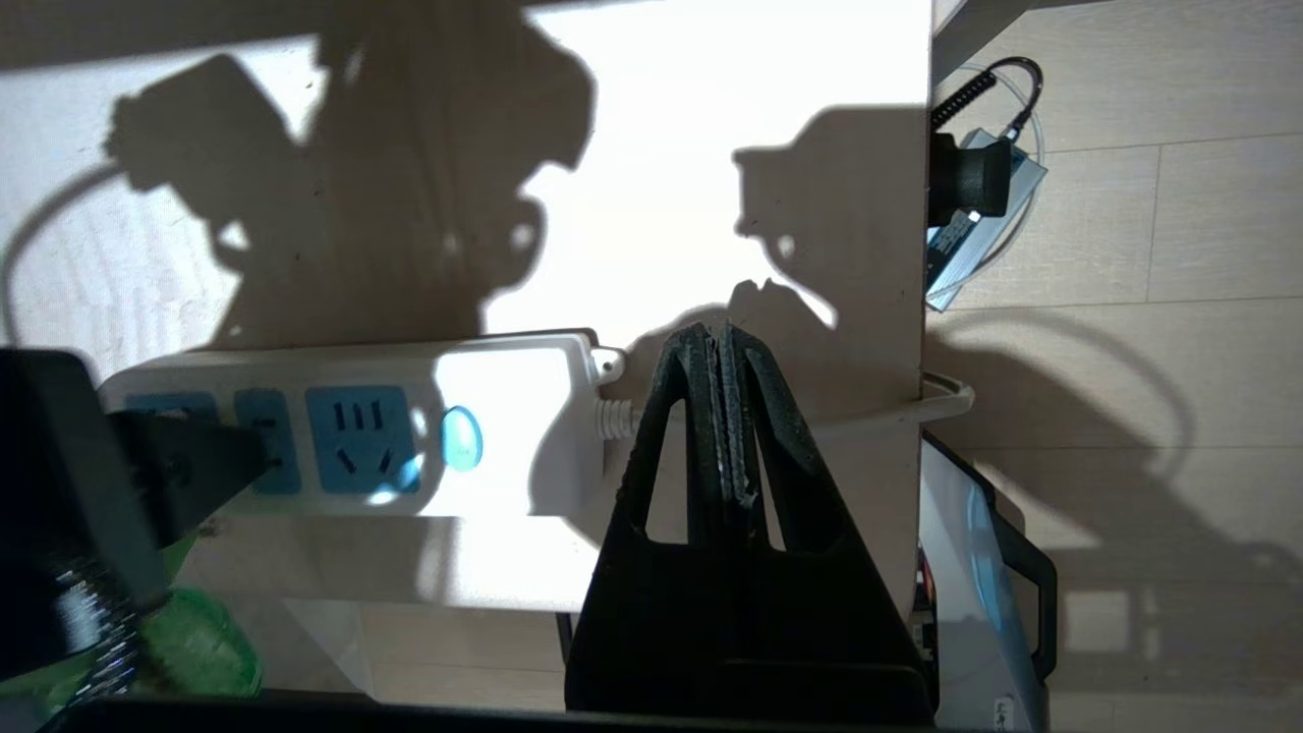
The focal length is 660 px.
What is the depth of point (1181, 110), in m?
0.823
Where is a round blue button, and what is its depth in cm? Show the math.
Location: (459, 429)
Endpoints: (462, 407), (462, 470)
Apparent size = 470 - 407 = 63 px
Actual size: about 2.0 cm
Depth = focal length * actual size / apparent size = 660 * 2.0 / 63 = 21.0 cm
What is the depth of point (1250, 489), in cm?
93.9
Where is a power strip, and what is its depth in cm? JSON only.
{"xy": [413, 429], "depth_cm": 20.7}
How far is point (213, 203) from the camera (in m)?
0.252
